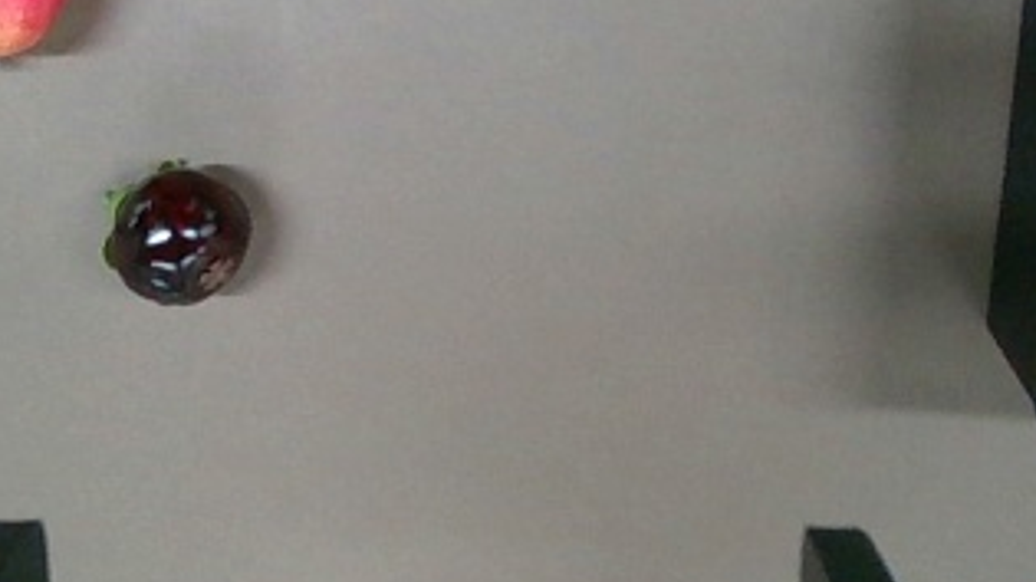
Operator: If the image were rotated by two quarter turns, would the small dark round fruit at [182, 228] sit on the right or left?
Robot: right
Operator: Which way should the small dark round fruit at [182, 228] slide to reach the farther side edge of the photo, right or left?
Robot: right
